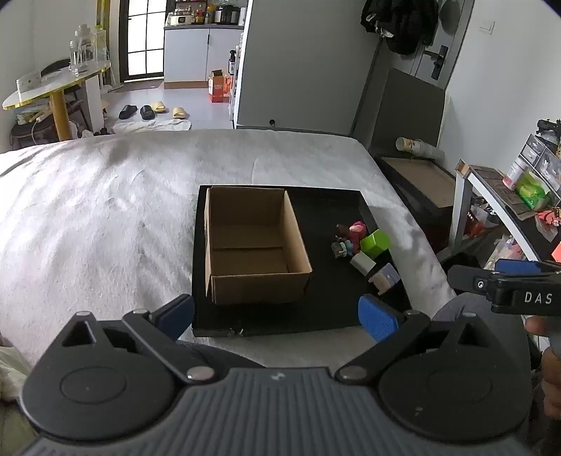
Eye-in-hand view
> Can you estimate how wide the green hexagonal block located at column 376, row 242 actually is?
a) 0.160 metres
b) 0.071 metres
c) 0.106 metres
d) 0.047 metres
d
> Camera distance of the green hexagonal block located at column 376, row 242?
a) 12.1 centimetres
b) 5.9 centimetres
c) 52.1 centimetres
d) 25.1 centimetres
c
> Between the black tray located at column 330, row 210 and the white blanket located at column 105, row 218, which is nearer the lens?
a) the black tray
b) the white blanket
b
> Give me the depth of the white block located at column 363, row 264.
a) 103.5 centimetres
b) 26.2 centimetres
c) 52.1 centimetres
c
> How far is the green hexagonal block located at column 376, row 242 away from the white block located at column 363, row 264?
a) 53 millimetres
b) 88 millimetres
a
